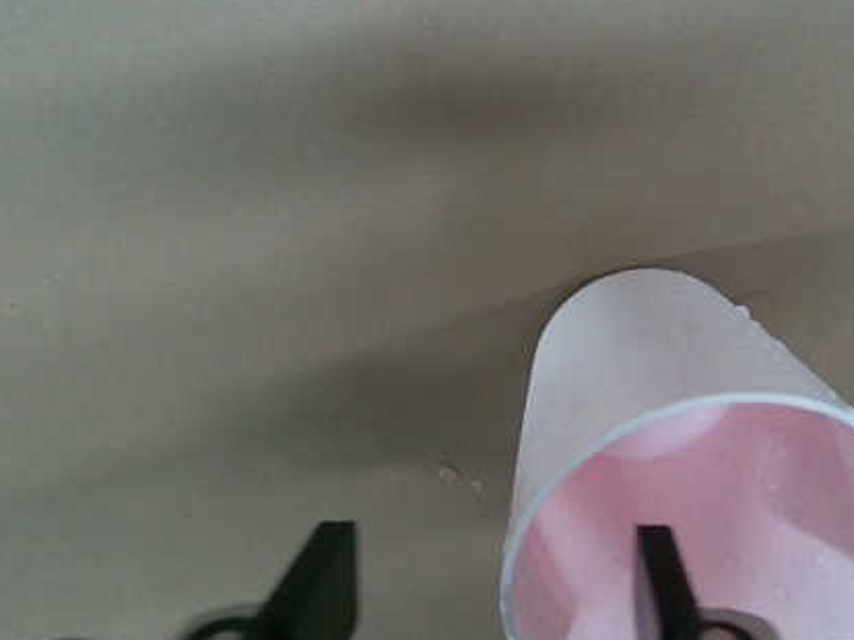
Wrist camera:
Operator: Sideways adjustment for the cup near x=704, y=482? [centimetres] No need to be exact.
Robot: Roughly 5 centimetres to the right.
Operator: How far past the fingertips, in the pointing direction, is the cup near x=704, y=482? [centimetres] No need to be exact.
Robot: Approx. 4 centimetres.
